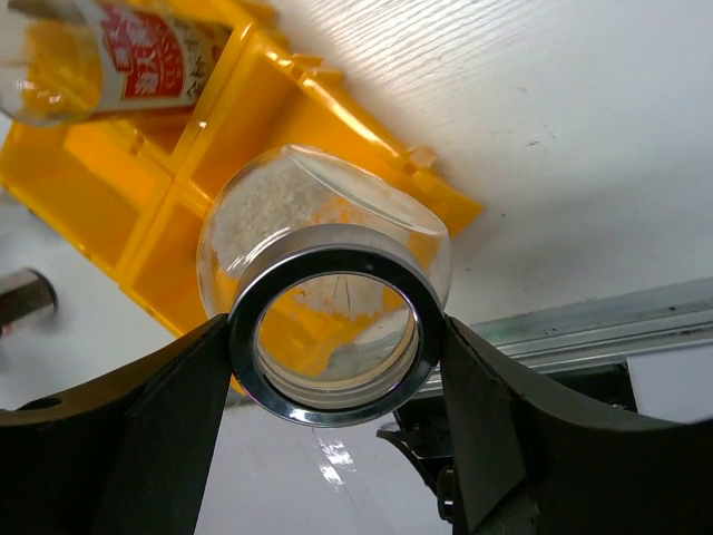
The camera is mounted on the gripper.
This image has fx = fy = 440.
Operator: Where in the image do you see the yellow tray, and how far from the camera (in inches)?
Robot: (x=277, y=110), 13.4 in
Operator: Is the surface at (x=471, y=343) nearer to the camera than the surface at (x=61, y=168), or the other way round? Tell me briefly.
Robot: The surface at (x=471, y=343), by the look of it.
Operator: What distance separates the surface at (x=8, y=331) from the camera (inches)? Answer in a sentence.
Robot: Its depth is about 18.1 in.
